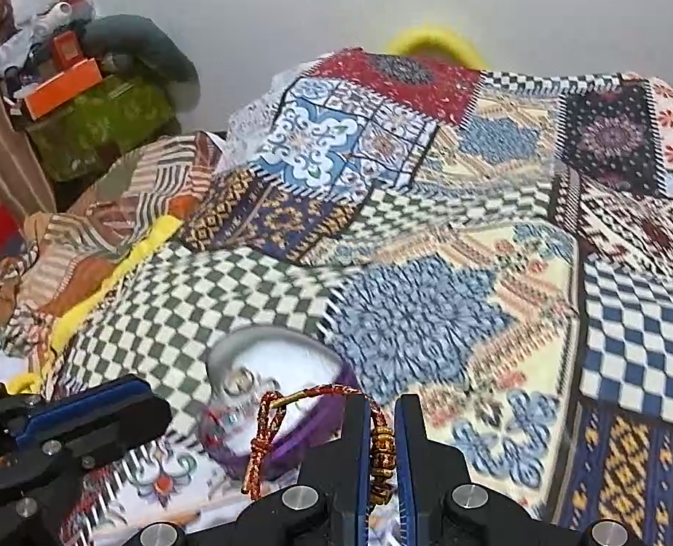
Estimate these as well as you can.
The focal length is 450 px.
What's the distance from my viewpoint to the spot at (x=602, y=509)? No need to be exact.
around 17 centimeters
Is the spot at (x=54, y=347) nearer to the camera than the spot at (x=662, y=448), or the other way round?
the spot at (x=662, y=448)
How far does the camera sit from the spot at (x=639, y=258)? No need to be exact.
around 31 centimeters
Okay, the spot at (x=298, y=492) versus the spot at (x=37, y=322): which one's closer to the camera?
the spot at (x=298, y=492)
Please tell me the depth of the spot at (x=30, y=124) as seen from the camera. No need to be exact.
around 132 centimeters
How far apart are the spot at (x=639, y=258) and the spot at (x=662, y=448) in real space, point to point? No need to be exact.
around 18 centimeters
